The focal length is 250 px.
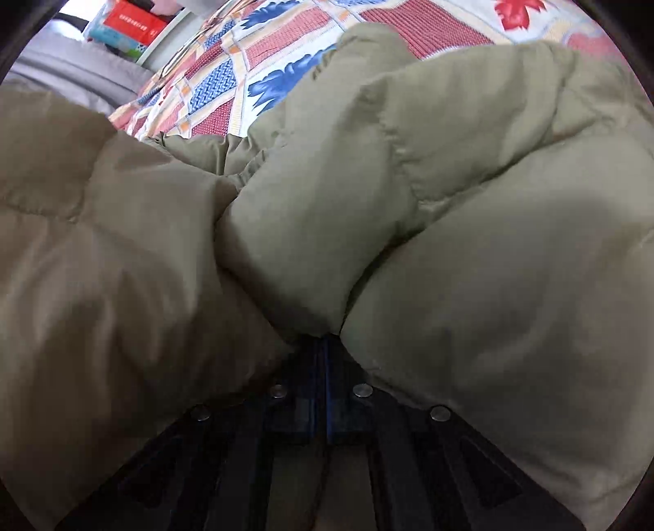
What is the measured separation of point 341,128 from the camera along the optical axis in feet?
0.27

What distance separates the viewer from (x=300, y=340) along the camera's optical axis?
4.20 inches

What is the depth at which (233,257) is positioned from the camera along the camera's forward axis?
0.09 metres

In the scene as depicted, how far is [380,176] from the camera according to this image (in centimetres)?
8.3

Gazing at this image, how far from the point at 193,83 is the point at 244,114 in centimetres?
24.7

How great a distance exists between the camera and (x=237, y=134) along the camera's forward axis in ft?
0.77

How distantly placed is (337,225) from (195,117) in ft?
1.28

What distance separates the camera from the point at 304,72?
0.645ft

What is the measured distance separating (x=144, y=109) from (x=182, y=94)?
0.825 feet

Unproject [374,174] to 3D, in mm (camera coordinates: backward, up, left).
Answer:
(-83, 37, -19)

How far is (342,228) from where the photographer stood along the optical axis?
8.7 centimetres

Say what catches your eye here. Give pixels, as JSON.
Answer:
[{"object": "quilt", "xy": [253, 53]}, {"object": "red box", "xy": [135, 21]}]

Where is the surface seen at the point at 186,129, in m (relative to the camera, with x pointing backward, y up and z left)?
(-0.317, 0.247, 0.219)

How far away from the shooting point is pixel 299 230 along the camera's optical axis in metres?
0.09

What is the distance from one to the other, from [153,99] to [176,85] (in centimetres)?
26.1
